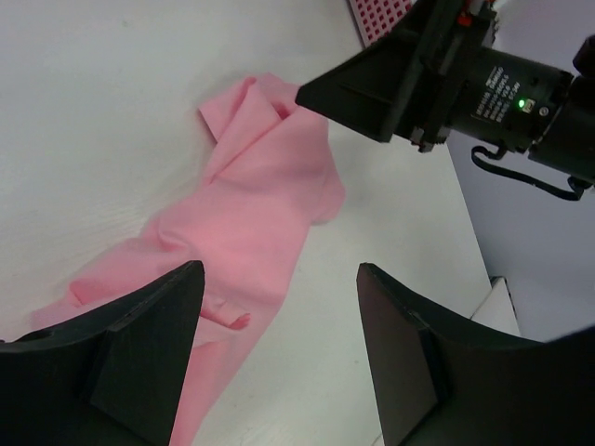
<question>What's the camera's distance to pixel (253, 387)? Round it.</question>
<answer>32 cm</answer>
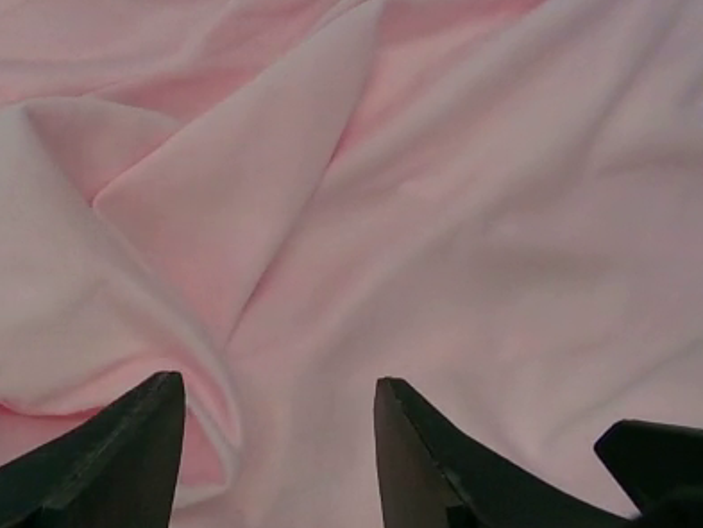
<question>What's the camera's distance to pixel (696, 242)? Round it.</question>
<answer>39 cm</answer>
